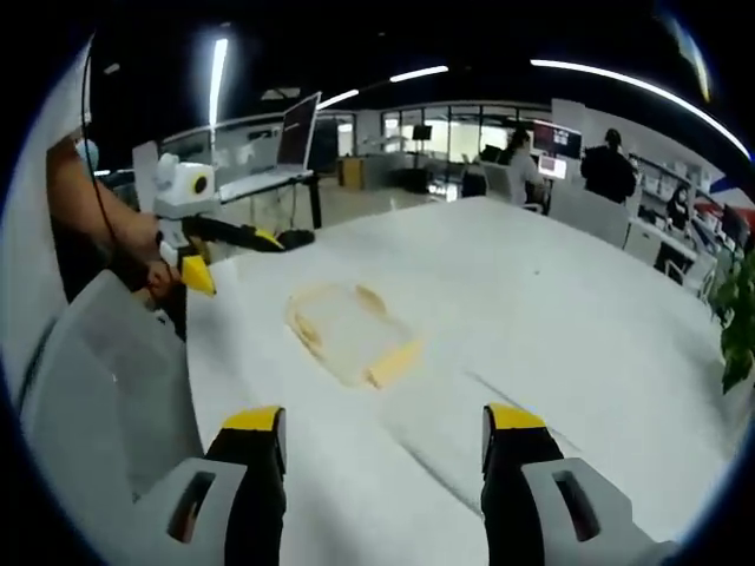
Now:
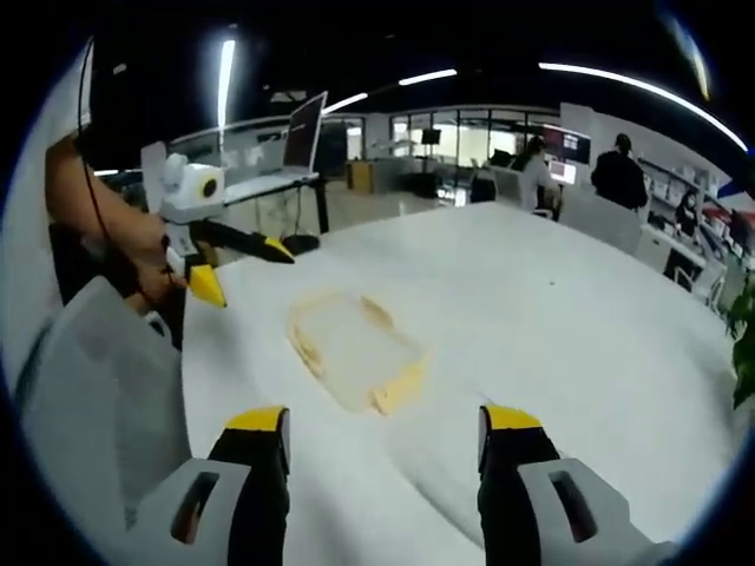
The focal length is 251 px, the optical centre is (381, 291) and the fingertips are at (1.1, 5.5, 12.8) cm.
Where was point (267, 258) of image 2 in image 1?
[257, 249]
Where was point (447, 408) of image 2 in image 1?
[439, 384]
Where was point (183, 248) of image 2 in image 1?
[176, 241]
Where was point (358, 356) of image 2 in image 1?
[354, 338]
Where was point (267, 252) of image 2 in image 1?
[257, 244]
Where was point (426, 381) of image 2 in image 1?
[418, 360]
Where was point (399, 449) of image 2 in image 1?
[394, 419]
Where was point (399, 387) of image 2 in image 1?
[392, 364]
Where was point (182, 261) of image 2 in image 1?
[175, 252]
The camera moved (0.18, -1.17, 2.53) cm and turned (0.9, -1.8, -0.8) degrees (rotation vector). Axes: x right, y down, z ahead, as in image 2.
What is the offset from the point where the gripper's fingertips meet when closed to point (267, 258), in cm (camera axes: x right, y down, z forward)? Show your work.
Same point in image 1: (257, 249)
Lens distortion: small
With the camera's turn undone = (257, 249) rotated by (-0.9, 1.8, 0.8) degrees = (268, 252)
Parallax in y = 252 - 258 = -6 px, too small to triangulate
Depth by eye ≈ 29.1 cm
Right of the camera ≈ -14.4 cm
Down from the camera ≈ -4.1 cm
From the fingertips = (right, down, depth) - fingertips = (-14.4, -4.1, 29.1) - (1.1, 5.5, 12.8) = (-15.5, -9.6, 16.3) cm
Would the fingertips close on that exact spot? no
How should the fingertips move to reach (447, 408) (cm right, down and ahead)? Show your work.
Same point in image 1: (439, 384)
Lens distortion: too large to triangulate
Depth by eye ≈ 21.4 cm
Right of the camera ≈ 6.3 cm
Down from the camera ≈ 11.2 cm
From the fingertips = (right, down, depth) - fingertips = (6.3, 11.2, 21.4) - (1.1, 5.5, 12.8) = (5.2, 5.7, 8.6) cm
Would the fingertips close on that exact spot? no
